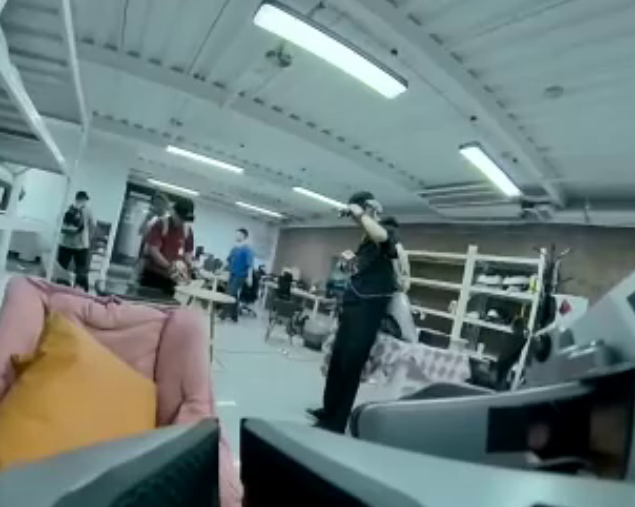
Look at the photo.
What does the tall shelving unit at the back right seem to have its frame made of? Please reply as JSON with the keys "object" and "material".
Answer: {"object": "shelving unit frame", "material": "wood or painted metal"}
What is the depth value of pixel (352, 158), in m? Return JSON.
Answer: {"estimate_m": 4.23}
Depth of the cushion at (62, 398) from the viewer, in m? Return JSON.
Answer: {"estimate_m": 0.43}
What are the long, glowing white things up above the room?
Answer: Ceiling lights
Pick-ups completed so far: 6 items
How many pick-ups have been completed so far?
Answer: 6 items
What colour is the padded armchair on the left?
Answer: The armchair is pink.
